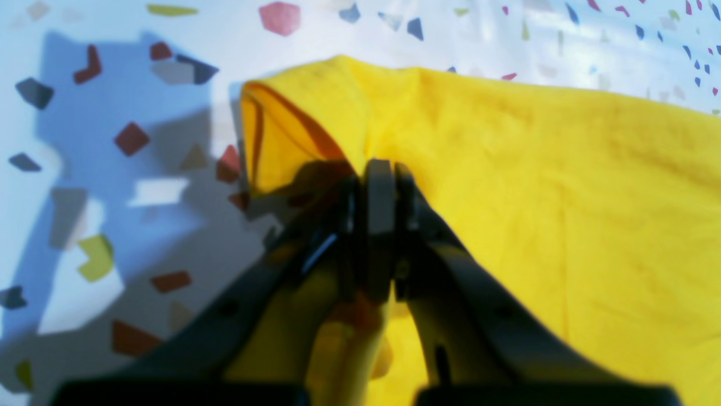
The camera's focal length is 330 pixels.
(1) Give me the range from the camera to the point at (693, 105). Round it. Don't use digits.
Solution: Twenty centimetres
(2) Is it more than 20 centimetres from the camera to the T-shirt near (583, 199)?
Solution: No
(3) Determine whether the point at (113, 96) is positioned at a distance of less than 21 centimetres from the camera.
Solution: Yes
(4) What's the depth of the point at (149, 124) in this frame? Round it. Don't use digits.
Solution: Ten centimetres
(5) how far is the T-shirt near (583, 199) from the point at (212, 290) in real life
Round it. Don't use digits.
Solution: Sixteen centimetres
